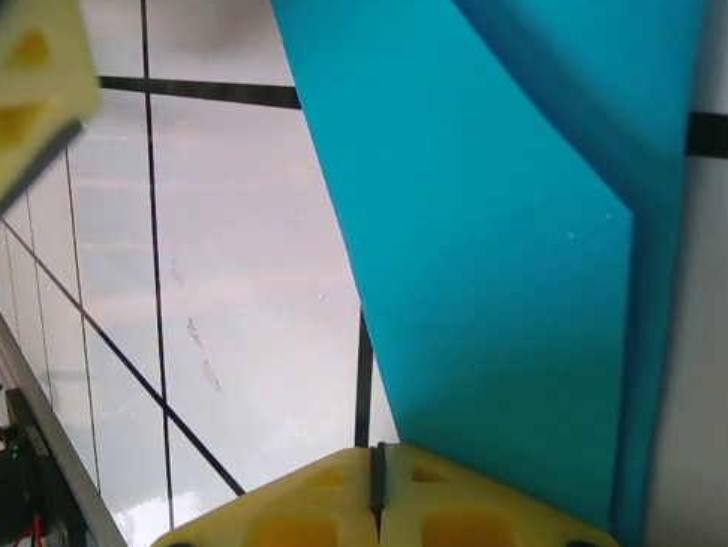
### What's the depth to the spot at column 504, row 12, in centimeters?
approximately 6.6 cm

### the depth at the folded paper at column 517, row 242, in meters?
approximately 0.070 m

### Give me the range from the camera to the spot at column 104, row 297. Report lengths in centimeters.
approximately 23.3 cm

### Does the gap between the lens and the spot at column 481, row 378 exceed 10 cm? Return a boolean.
false

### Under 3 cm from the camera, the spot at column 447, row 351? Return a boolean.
false

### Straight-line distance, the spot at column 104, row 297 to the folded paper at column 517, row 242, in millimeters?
approximately 203 mm

